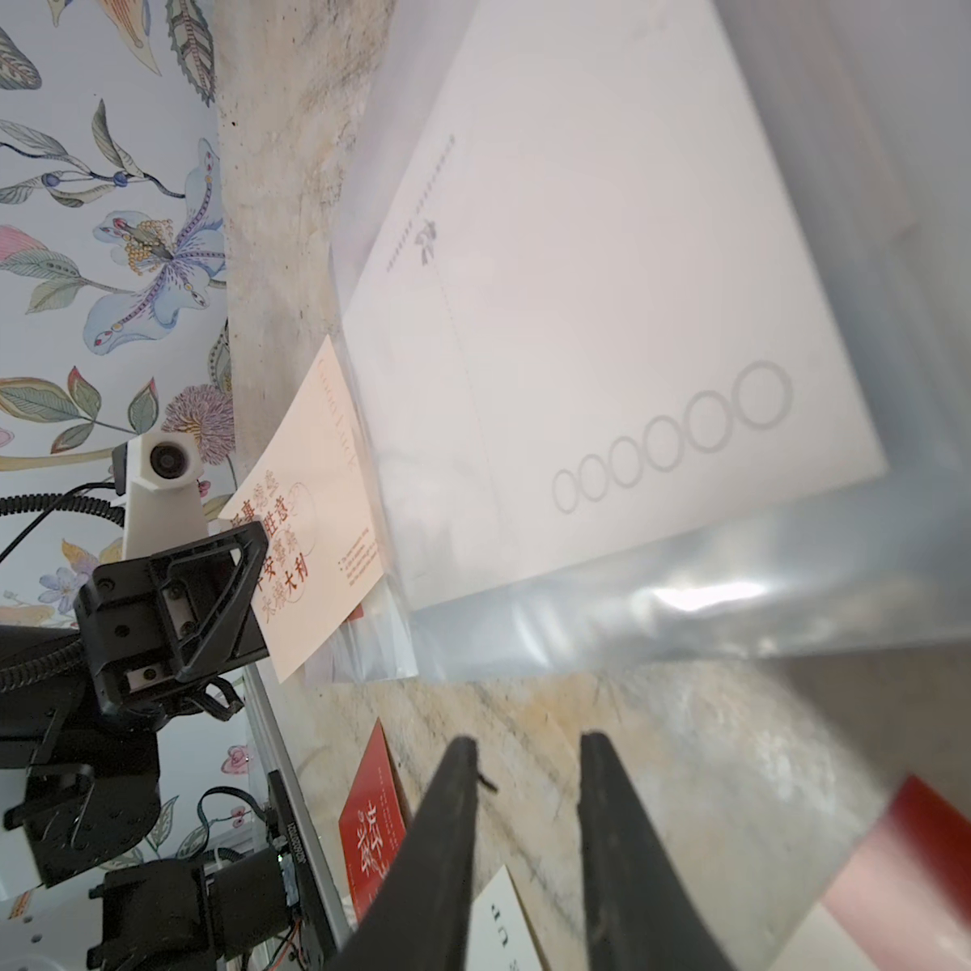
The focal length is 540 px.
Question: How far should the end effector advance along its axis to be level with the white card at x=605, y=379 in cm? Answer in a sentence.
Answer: Measured along the approach axis, the fingertips are short of the white card at x=605, y=379 by 3.6 centimeters.

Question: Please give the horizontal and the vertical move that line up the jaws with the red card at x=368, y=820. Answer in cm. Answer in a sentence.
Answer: The alignment correction needed for the red card at x=368, y=820 in the gripper frame is 8.9 centimeters to the left and 21.3 centimeters down.

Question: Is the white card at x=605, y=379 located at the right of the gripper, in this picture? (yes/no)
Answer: Yes.

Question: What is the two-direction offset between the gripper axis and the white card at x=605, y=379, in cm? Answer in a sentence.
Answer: The alignment correction needed for the white card at x=605, y=379 in the gripper frame is 1.4 centimeters to the right and 5.6 centimeters up.

